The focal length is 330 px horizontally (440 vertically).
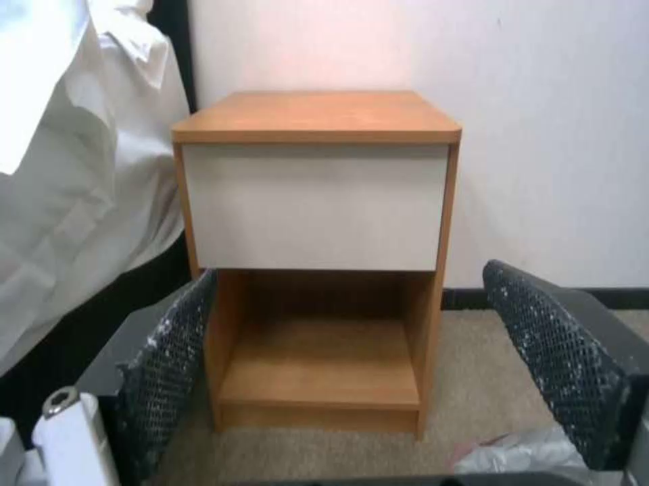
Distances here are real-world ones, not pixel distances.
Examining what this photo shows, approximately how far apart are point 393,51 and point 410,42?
0.125 feet

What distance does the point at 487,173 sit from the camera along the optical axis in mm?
803

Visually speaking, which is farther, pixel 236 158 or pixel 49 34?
pixel 236 158

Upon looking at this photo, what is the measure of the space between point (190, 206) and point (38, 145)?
232 millimetres

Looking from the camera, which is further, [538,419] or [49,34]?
[538,419]

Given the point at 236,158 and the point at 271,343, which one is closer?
the point at 236,158

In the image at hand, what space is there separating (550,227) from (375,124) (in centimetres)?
65.0

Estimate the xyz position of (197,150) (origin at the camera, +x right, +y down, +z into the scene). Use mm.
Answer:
(-181, -104, 469)

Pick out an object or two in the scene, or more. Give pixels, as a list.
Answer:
- bag (513, 453)

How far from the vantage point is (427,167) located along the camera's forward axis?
46.2 centimetres

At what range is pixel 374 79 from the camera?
0.739 metres

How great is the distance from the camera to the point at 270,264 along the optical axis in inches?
20.52

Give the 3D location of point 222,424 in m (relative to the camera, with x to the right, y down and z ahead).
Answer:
(-0.201, 0.261, 0.648)

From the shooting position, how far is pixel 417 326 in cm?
63.8

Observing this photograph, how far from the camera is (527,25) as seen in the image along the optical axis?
69.2cm

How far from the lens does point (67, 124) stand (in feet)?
0.932

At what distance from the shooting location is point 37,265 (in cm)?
28.5

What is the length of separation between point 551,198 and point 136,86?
92.2 cm
